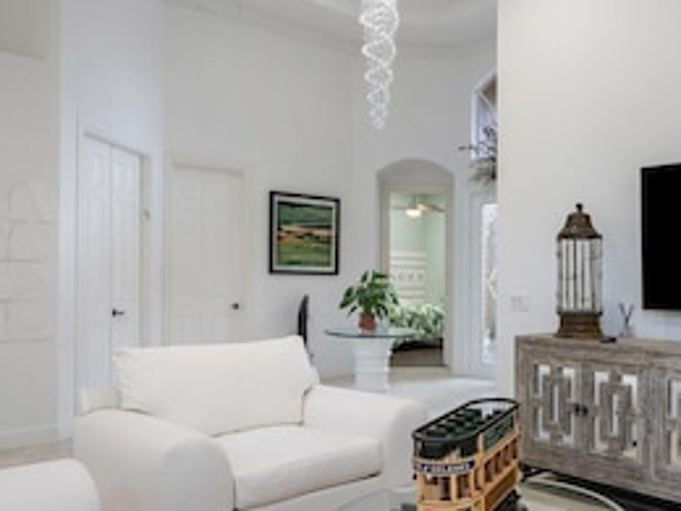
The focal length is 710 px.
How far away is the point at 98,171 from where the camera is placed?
19.1 feet

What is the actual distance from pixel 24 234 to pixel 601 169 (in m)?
3.75

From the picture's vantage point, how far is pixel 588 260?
370cm

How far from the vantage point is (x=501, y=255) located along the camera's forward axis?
14.3 ft

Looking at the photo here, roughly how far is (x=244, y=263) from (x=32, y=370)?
7.31 feet

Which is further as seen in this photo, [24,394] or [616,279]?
[24,394]

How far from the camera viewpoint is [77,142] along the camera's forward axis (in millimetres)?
5507

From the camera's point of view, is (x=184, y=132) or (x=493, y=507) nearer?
(x=493, y=507)

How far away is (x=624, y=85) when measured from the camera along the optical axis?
3770 mm

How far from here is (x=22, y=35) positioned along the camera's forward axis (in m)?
5.44

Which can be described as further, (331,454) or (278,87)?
(278,87)

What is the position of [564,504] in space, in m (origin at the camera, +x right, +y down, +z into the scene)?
(0.72, 0.80, 2.12)

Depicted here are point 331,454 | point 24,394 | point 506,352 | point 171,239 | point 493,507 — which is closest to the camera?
point 493,507

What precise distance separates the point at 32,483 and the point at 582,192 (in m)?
3.06

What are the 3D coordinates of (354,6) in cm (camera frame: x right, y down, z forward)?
(21, -222, 679)

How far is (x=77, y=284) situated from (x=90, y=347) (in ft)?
1.56

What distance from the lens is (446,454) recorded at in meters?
1.72

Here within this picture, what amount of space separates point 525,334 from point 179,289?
3.61 m

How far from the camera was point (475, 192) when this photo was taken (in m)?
7.49

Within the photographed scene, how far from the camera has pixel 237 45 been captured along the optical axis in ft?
22.9

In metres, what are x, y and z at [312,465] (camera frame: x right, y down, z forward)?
(-0.09, 0.82, 2.77)

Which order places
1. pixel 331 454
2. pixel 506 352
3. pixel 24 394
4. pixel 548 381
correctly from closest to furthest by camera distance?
pixel 331 454 → pixel 548 381 → pixel 506 352 → pixel 24 394

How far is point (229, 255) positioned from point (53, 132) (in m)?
2.05
